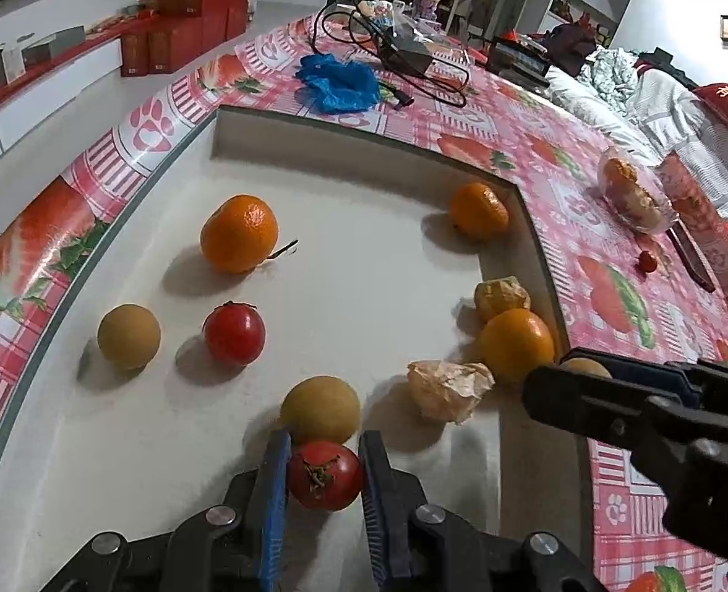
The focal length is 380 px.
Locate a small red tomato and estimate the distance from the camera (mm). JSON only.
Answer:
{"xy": [321, 474], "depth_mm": 95}

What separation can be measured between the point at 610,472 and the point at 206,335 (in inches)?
8.27

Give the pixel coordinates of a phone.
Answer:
[694,259]

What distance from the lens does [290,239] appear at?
0.636 feet

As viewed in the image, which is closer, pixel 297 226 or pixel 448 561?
pixel 448 561

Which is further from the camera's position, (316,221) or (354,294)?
(316,221)

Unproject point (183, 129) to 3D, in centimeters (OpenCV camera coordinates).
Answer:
(-12.5, -12.5, 23.5)

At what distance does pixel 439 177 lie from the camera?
24.1 centimetres

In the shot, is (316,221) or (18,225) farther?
(316,221)

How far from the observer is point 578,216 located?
322 millimetres

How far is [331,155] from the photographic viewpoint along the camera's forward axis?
0.770 feet

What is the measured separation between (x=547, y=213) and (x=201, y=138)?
0.903 feet

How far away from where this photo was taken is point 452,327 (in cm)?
18.4

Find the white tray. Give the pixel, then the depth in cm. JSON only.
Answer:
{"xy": [380, 295], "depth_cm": 18.4}

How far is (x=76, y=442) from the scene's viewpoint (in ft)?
0.337

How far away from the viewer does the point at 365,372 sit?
155 mm

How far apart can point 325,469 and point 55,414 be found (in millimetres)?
105

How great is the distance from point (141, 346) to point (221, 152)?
0.523ft

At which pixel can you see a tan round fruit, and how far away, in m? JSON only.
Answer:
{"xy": [321, 407], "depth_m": 0.115}

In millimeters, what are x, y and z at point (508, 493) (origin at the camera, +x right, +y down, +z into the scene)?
(63, 80, 136)

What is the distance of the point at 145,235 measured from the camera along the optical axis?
16.3 cm
